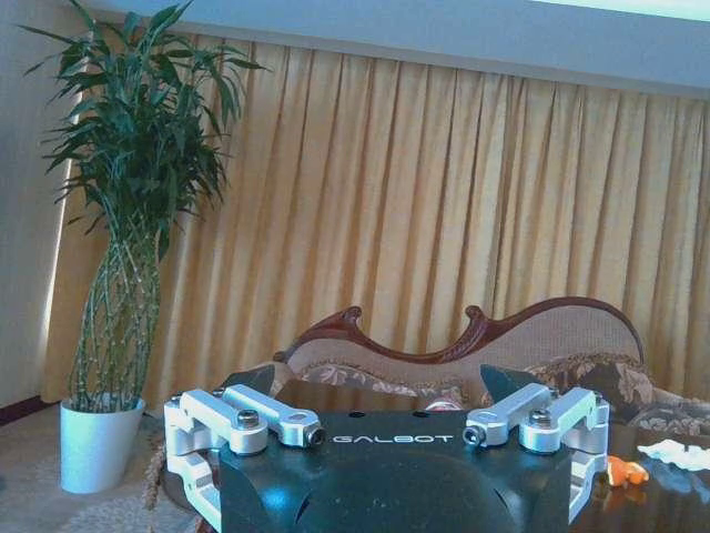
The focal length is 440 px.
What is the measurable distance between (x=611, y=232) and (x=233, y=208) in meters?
2.27

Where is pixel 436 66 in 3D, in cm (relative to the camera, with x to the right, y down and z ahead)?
(47.6, -123.4, 260.9)

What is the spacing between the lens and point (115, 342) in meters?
2.07

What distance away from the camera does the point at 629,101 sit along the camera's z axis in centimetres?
262.7

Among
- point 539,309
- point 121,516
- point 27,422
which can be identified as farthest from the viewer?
point 27,422

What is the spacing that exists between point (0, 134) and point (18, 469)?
156.7 cm

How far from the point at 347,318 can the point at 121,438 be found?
1.10 meters

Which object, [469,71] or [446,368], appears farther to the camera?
[469,71]

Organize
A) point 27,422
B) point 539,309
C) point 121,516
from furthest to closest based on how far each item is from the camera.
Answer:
point 27,422, point 539,309, point 121,516

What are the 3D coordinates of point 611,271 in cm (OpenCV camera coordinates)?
(151.8, -0.2, 259.0)

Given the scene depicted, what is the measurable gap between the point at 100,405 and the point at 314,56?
2.19m

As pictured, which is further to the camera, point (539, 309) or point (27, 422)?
point (27, 422)

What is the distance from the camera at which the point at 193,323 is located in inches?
101.72

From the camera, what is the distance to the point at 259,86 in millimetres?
2613

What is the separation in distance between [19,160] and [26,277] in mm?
623

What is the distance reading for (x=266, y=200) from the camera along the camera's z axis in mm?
2603

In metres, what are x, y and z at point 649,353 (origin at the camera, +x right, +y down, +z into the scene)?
(1.727, 0.483, 2.561)

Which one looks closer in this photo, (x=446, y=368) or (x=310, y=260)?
(x=446, y=368)

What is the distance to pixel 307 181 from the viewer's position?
260.4 cm

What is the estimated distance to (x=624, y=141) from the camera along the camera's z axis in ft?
8.60

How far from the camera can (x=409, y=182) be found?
2.59 meters

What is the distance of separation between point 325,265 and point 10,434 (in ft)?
6.04

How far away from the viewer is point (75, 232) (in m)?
2.56
